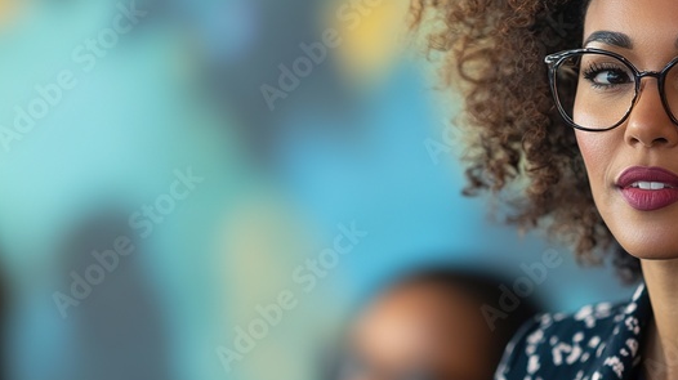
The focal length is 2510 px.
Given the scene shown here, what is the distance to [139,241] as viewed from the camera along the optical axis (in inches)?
197

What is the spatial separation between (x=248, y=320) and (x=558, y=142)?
151cm

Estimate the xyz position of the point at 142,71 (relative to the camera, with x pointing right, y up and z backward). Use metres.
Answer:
(-0.39, 0.23, -4.99)

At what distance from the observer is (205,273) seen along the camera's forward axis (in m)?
4.98

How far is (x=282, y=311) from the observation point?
16.1 feet

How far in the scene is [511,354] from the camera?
3554 millimetres

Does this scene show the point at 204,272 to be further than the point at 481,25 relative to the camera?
Yes

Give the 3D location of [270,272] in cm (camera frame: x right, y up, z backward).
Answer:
(-14, -16, -493)

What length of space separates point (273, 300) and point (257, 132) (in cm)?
33

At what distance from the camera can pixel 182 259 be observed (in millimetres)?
4990

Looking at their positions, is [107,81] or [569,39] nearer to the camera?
[569,39]

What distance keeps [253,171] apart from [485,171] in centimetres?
122

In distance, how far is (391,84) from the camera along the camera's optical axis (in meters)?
4.78

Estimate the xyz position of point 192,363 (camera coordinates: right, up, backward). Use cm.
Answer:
(-29, -34, -497)

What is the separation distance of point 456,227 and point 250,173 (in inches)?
17.3

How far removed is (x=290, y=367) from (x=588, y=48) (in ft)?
6.69

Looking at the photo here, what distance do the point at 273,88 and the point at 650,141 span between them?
2158 mm

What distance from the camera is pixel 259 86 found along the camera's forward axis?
4908 millimetres

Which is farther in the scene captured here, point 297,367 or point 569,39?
point 297,367

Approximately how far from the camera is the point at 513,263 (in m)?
4.71

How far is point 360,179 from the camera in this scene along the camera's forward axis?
481cm
